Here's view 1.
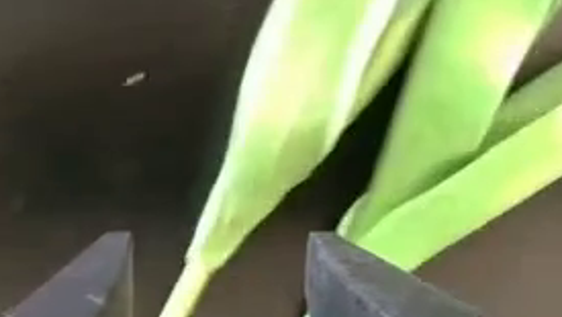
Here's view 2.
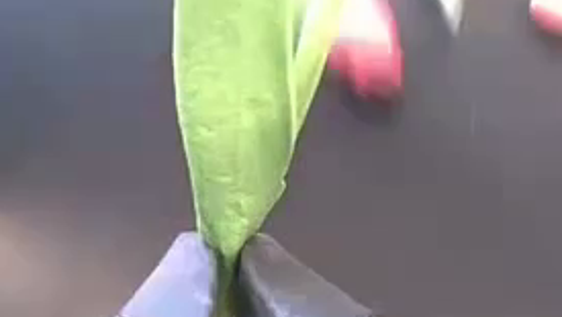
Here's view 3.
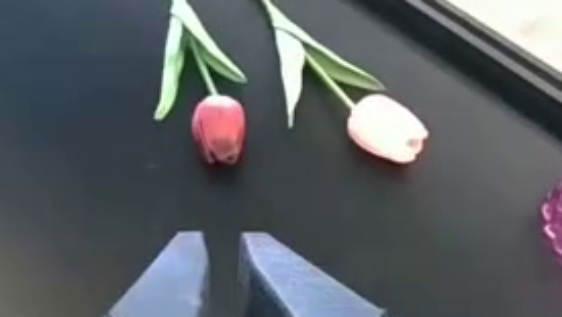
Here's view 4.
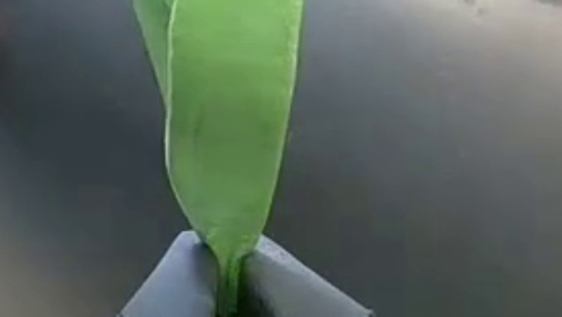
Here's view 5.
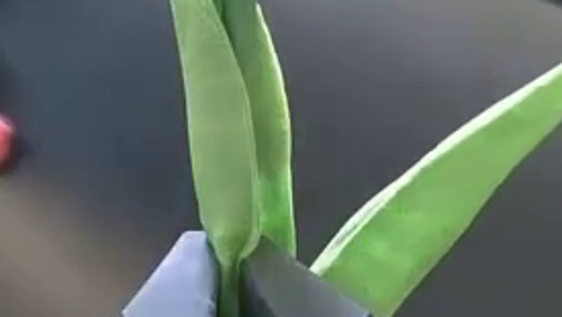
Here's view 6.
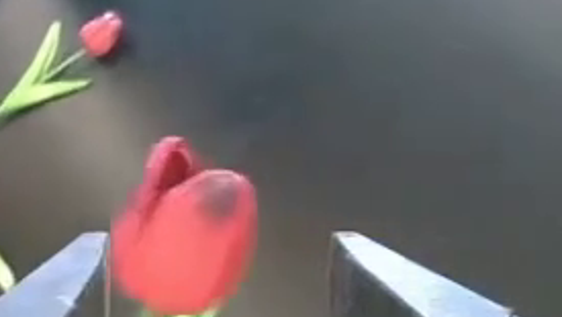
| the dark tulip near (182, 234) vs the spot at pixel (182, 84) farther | The spot at pixel (182, 84) |
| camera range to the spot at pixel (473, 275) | 50.5 cm |
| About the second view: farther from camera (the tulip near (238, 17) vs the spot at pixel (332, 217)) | The spot at pixel (332, 217) |
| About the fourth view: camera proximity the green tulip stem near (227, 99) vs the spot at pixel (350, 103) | The green tulip stem near (227, 99) |
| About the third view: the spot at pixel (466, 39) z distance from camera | 46.6 cm |
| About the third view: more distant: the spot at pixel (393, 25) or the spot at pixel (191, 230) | The spot at pixel (393, 25) |
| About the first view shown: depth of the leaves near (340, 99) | 10.5 cm |
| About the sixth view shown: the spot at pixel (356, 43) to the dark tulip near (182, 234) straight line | 46.7 cm |
